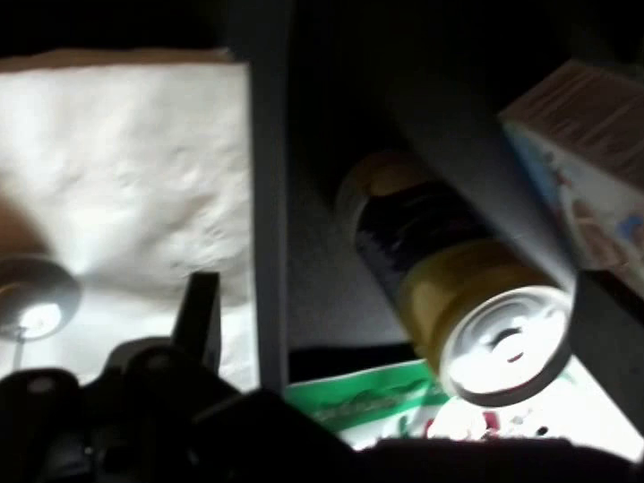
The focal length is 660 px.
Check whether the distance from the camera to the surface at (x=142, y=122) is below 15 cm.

No.

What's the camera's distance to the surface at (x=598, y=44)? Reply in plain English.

Roughly 35.5 cm.

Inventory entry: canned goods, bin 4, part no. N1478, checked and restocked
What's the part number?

The part number is N1478.

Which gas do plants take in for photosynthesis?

Carbon dioxide.

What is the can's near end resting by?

A green and white package.

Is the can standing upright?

No, it's lying on its side.

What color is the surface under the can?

Dark grey or black.

